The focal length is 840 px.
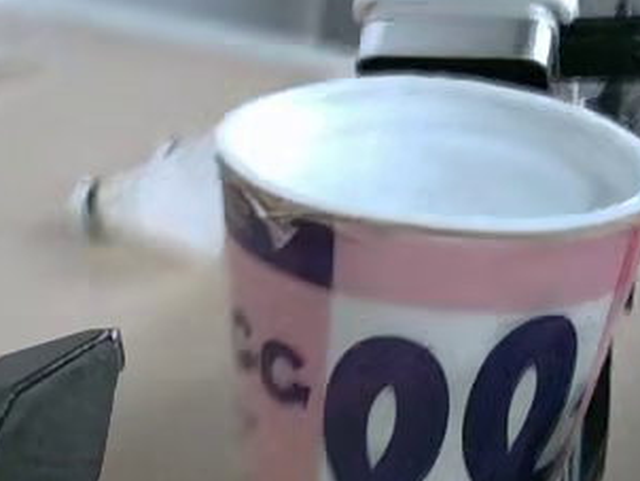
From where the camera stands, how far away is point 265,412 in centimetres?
11.4

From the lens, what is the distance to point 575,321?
0.324ft

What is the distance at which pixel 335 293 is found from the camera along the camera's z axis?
9.9 cm

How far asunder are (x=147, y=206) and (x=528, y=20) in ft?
0.86

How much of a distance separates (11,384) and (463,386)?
2.01 inches

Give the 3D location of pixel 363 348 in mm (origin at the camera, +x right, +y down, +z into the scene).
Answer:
(5, 13, 101)

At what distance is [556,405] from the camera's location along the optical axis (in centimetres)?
10.4

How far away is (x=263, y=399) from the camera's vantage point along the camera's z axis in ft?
0.37

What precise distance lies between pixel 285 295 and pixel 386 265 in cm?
1.5

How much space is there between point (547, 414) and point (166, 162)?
13.88 inches

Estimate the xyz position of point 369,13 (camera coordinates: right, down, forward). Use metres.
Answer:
(0.011, -0.050, 0.186)

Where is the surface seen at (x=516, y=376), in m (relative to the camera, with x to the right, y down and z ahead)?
(0.024, 0.017, 0.100)

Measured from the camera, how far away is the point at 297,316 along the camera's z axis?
104 millimetres

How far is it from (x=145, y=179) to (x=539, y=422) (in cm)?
33.6

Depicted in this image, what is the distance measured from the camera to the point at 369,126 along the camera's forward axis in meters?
0.13

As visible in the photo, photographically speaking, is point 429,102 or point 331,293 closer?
point 331,293

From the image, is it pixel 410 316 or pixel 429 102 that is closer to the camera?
pixel 410 316

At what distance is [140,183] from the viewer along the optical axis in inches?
16.22

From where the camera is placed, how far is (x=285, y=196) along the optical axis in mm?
97
